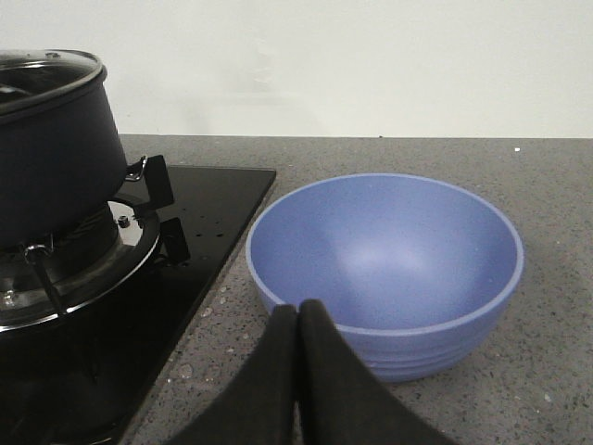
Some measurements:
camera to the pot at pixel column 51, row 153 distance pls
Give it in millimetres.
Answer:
~279 millimeters
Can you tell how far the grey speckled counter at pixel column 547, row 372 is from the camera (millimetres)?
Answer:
~254 millimeters
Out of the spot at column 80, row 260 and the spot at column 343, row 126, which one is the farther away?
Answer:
the spot at column 343, row 126
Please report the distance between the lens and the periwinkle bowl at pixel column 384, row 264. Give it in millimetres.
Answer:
~320 millimeters
